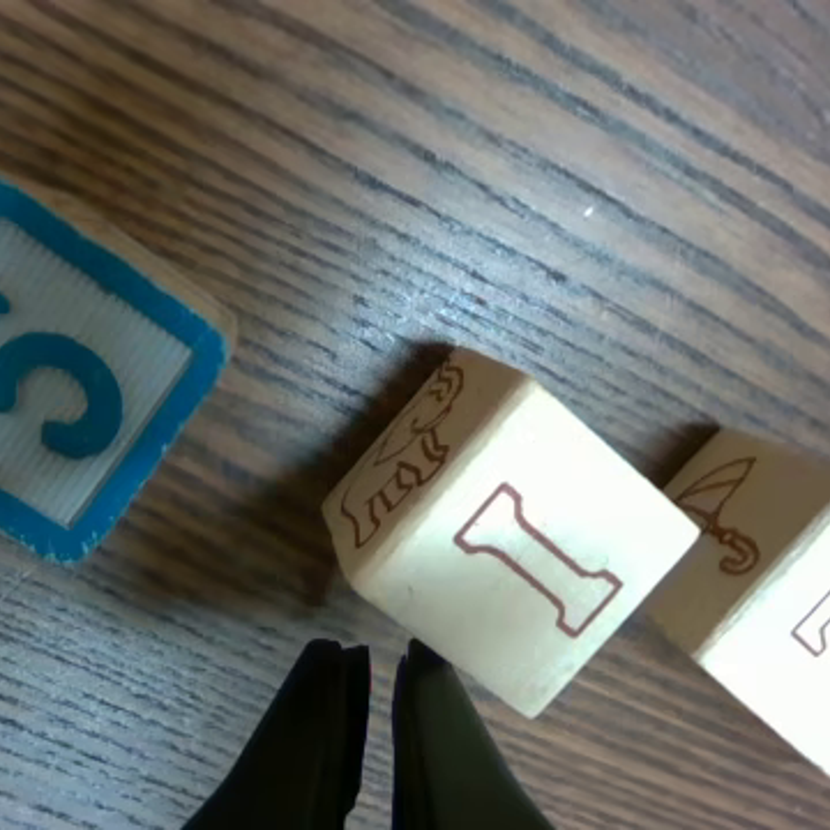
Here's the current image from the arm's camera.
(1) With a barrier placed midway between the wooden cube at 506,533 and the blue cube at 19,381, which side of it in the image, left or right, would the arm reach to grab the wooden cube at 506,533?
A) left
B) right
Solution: B
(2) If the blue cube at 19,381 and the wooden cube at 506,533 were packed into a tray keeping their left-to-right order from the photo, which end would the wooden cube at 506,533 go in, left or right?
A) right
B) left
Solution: A
